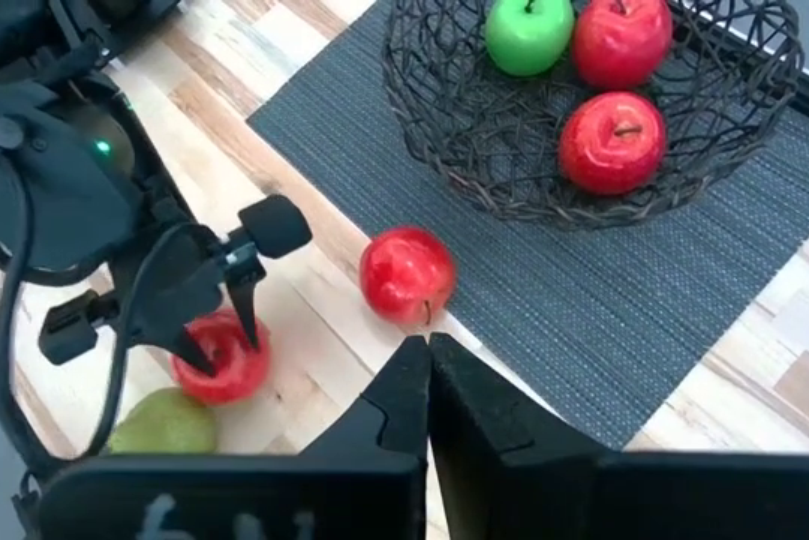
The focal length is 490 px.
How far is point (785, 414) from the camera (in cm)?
38.2
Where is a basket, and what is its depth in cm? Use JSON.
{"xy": [483, 119], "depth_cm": 49.6}
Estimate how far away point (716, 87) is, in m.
0.447
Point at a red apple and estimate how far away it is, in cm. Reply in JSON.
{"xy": [611, 150], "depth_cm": 38.7}
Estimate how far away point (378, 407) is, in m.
0.071
